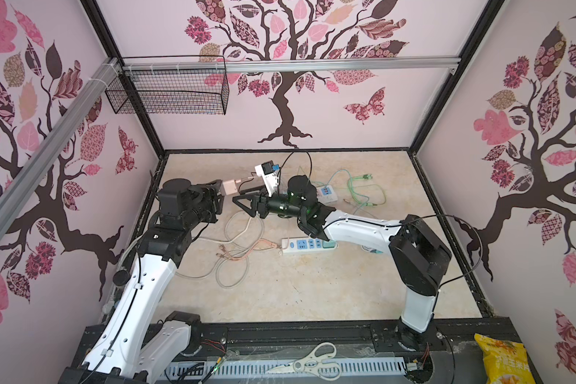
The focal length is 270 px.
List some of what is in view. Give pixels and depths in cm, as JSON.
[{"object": "yellow snack bag", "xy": [504, 362], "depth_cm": 67.9}, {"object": "black mounting rail", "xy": [370, 339], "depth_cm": 76.0}, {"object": "white slotted cable duct", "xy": [237, 370], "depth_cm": 71.2}, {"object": "black wire basket", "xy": [194, 85], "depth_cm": 96.8}, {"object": "white handled scissors", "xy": [318, 361], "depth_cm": 71.9}, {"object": "aluminium frame bar", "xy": [101, 79], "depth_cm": 81.1}]
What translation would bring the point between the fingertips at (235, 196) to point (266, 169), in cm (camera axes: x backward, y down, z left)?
5.0, -7.4, -8.9
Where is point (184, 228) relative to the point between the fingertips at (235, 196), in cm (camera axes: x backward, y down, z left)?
20.7, 5.1, 7.5
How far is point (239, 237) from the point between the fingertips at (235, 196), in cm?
25.6
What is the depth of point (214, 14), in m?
0.831
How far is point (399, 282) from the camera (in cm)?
85.7
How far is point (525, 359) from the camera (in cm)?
69.1
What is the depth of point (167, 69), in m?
0.921
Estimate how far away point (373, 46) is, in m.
0.922
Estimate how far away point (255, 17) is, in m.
0.839
